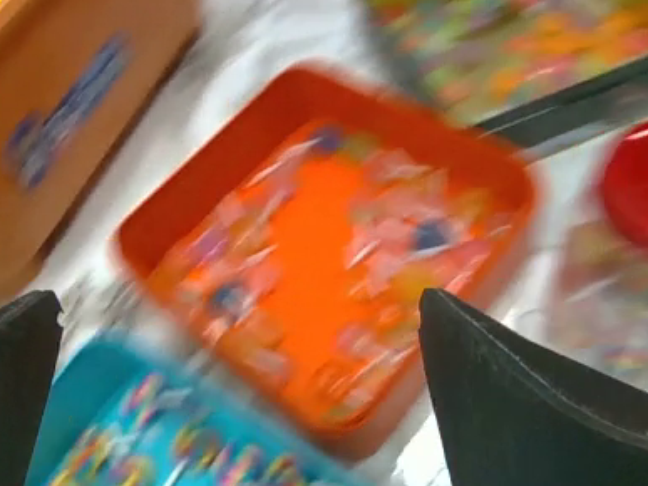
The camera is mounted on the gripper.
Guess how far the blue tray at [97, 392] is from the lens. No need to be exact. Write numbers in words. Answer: thirty-seven centimetres
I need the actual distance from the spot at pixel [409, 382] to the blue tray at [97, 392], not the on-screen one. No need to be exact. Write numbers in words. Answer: seventeen centimetres
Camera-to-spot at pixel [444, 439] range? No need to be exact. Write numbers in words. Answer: fourteen centimetres
